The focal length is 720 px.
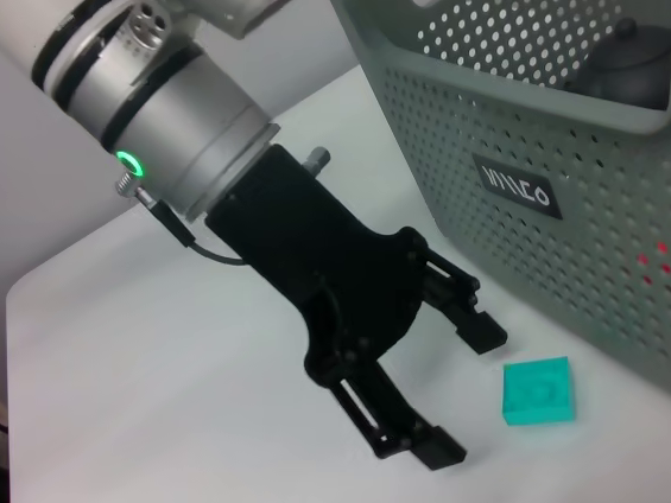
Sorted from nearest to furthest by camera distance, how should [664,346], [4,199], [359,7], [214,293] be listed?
[664,346] → [359,7] → [214,293] → [4,199]

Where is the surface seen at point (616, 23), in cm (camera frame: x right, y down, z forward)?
(20.0, -16.2, 51.4)

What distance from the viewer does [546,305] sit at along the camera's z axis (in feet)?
1.197

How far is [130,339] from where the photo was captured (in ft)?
1.827

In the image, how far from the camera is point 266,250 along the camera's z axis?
30.0 centimetres

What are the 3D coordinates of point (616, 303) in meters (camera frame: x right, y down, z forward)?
(0.118, 0.022, 0.302)

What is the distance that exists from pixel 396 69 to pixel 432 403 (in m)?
0.170

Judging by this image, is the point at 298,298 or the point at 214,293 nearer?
the point at 298,298

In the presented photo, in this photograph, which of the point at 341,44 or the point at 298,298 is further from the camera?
the point at 341,44

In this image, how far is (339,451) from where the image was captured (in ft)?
1.236

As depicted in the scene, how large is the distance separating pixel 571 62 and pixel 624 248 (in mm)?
284

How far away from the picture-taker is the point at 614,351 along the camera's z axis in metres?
0.333

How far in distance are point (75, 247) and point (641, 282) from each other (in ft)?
1.980

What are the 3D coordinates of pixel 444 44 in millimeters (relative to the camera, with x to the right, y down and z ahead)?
(71, -134, 469)

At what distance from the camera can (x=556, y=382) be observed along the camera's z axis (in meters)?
0.338

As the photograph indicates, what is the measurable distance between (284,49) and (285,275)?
21.65 inches

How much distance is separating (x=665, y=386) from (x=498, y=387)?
80 mm

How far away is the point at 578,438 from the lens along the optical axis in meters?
0.321

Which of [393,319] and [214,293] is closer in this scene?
[393,319]

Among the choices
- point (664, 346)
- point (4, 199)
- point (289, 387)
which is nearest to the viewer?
point (664, 346)

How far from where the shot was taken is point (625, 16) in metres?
0.514

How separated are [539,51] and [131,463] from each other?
383 mm

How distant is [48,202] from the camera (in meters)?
0.753
